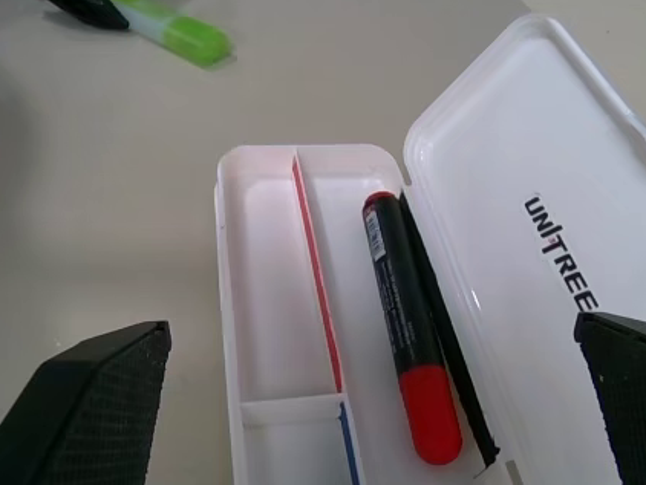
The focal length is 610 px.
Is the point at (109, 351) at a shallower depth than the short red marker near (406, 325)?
yes
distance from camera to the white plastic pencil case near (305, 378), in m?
around 0.228 meters
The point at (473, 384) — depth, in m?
around 0.223 meters
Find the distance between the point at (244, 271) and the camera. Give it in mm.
around 263 millimeters
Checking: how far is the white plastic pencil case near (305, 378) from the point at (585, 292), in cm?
around 10.4 centimeters
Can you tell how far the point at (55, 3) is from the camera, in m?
around 0.380 meters
